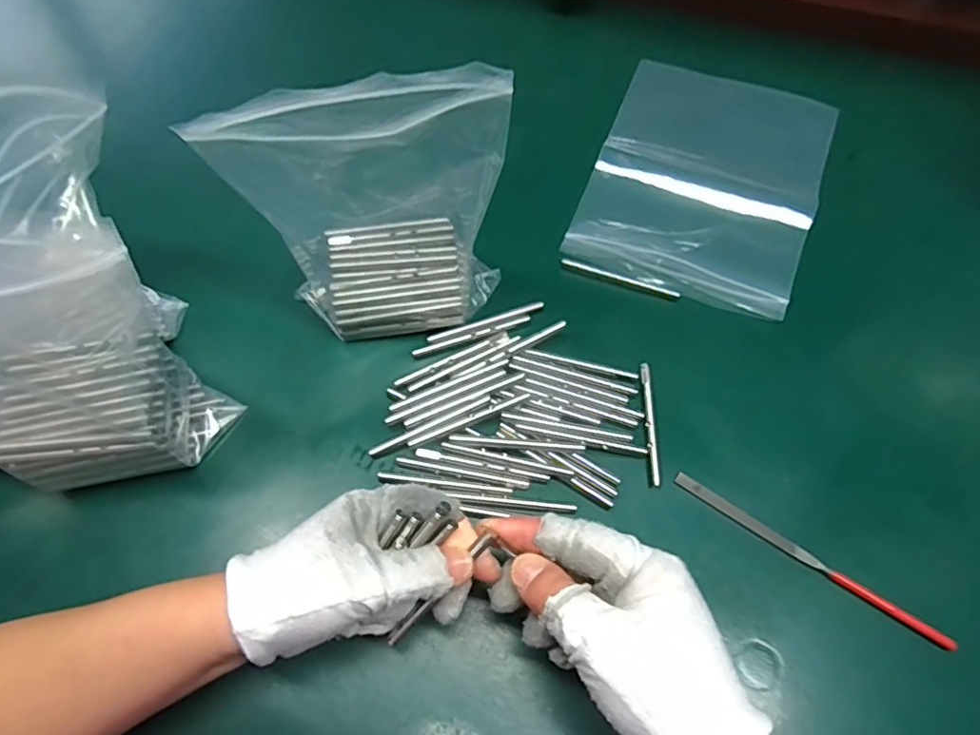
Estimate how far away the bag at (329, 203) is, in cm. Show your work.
Edge pixels: (171, 128), (508, 128)
Real size ~ 18.3 cm
Apparent size = 508 - 171 = 337 px
Focal length ~ 600 px
Depth = focal length * real size / apparent size = 600 * 18.3 / 337 = 32.6 cm
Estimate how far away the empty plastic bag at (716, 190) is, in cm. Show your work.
Edge pixels: (597, 158), (814, 216)
Real size ~ 16.1 cm
Apparent size = sqrt((814 - 597)**2 + (216 - 158)**2) = 225 px
Depth = focal length * real size / apparent size = 600 * 16.1 / 225 = 42.9 cm
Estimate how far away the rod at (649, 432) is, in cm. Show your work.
Edge pixels: (643, 362), (656, 487)
Real size ~ 7.5 cm
Apparent size = sqrt((656 - 643)**2 + (487 - 362)**2) = 126 px
Depth = focal length * real size / apparent size = 600 * 7.5 / 126 = 35.7 cm
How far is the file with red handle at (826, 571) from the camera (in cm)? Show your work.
Edge pixels: (675, 478), (956, 651)
Real size ~ 18.2 cm
Apparent size = sqrt((956 - 675)**2 + (651 - 478)**2) = 330 px
Depth = focal length * real size / apparent size = 600 * 18.2 / 330 = 33.1 cm
